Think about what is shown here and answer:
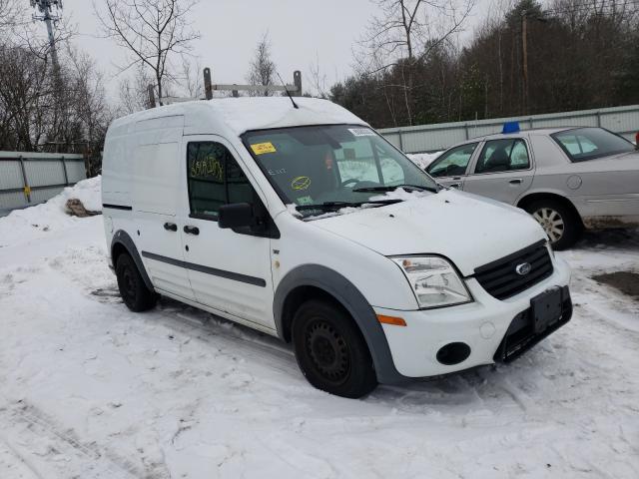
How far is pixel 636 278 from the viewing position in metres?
5.41

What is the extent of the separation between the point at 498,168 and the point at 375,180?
3778 mm

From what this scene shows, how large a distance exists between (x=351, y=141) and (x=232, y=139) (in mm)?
1047

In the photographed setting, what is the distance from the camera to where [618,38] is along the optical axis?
107ft

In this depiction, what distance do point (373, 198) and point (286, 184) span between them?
67 centimetres

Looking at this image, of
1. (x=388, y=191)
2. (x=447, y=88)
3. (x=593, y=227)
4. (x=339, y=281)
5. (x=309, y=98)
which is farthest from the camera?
(x=447, y=88)

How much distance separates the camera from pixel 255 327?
421cm

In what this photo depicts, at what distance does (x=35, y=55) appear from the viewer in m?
19.5

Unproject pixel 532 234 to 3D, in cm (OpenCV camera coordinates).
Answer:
(151, -4, 361)

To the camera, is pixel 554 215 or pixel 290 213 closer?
pixel 290 213

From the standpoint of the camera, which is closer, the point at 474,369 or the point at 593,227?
the point at 474,369

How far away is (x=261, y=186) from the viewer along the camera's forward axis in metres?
3.79

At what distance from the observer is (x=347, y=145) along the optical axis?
4371mm

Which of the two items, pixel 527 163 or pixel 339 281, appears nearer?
pixel 339 281

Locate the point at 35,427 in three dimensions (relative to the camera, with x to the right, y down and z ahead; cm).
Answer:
(-198, 131, 356)

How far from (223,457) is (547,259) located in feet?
8.39

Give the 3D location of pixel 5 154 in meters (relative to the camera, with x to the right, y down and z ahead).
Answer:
(-9.24, -2.51, 14.99)

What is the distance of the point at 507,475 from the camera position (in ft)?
8.45

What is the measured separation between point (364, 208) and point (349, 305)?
2.77ft

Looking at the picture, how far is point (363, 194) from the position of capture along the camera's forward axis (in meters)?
3.91

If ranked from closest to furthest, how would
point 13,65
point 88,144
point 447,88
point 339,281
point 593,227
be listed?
1. point 339,281
2. point 593,227
3. point 13,65
4. point 88,144
5. point 447,88

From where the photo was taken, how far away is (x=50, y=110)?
21.4 m

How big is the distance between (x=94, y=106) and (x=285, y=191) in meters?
25.1
